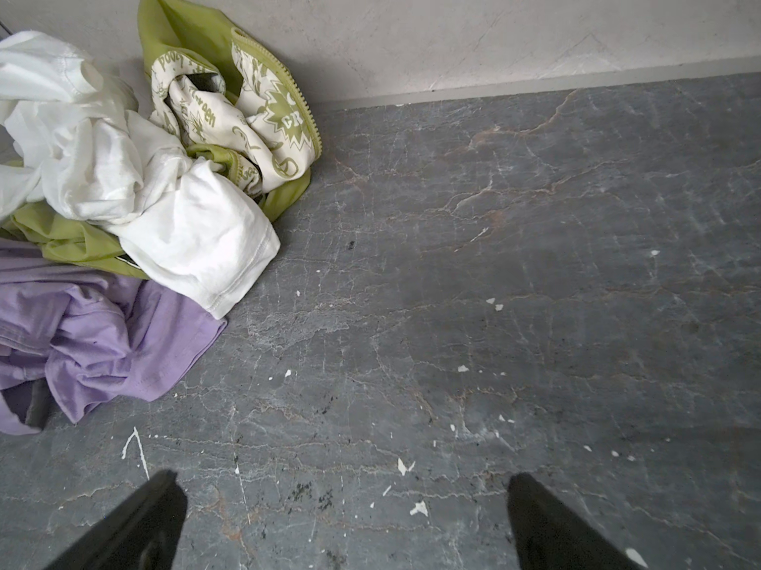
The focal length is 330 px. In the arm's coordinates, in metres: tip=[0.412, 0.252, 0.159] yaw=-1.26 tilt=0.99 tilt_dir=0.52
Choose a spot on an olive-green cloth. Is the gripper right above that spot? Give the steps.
Olive-green cloth: at (72, 242)
Where the gripper would land: (409, 484)
Error right in the image ≈ -0.249 m
Error up in the image ≈ 0.169 m
Image right, in the arm's axes = (cos(yaw), sin(yaw)) = (cos(-1.26), sin(-1.26)) = (0.306, -0.952)
Image up, in the arm's axes = (-sin(yaw), cos(yaw)) = (0.952, 0.306)
Move = error right * image right + error up * image up = -0.249 * (0.306, -0.952) + 0.169 * (0.952, 0.306) = (0.085, 0.289) m
Target = tip + move = (0.412, 0.252) + (0.085, 0.289) = (0.497, 0.541) m
Length of the move = sqrt(0.085^2 + 0.289^2) = 0.301 m
Lined up (within 0.02 m)? 0.301 >= 0.02, so no
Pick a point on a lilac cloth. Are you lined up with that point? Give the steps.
Lilac cloth: at (105, 332)
Where the gripper would land: (409, 484)
Error right in the image ≈ -0.255 m
Error up in the image ≈ 0.115 m
Image right, in the arm's axes = (cos(yaw), sin(yaw)) = (cos(-1.26), sin(-1.26)) = (0.306, -0.952)
Image up, in the arm's axes = (-sin(yaw), cos(yaw)) = (0.952, 0.306)
Move = error right * image right + error up * image up = -0.255 * (0.306, -0.952) + 0.115 * (0.952, 0.306) = (0.031, 0.278) m
Target = tip + move = (0.412, 0.252) + (0.031, 0.278) = (0.443, 0.530) m
Length of the move = sqrt(0.031^2 + 0.278^2) = 0.280 m
Lined up (within 0.02 m)? 0.280 >= 0.02, so no
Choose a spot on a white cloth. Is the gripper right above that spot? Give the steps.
White cloth: at (108, 167)
Where the gripper would land: (409, 484)
Error right in the image ≈ -0.195 m
Error up in the image ≈ 0.204 m
Image right, in the arm's axes = (cos(yaw), sin(yaw)) = (cos(-1.26), sin(-1.26)) = (0.306, -0.952)
Image up, in the arm's axes = (-sin(yaw), cos(yaw)) = (0.952, 0.306)
Move = error right * image right + error up * image up = -0.195 * (0.306, -0.952) + 0.204 * (0.952, 0.306) = (0.135, 0.248) m
Target = tip + move = (0.412, 0.252) + (0.135, 0.248) = (0.547, 0.500) m
Length of the move = sqrt(0.135^2 + 0.248^2) = 0.282 m
Lined up (within 0.02 m)? 0.282 >= 0.02, so no
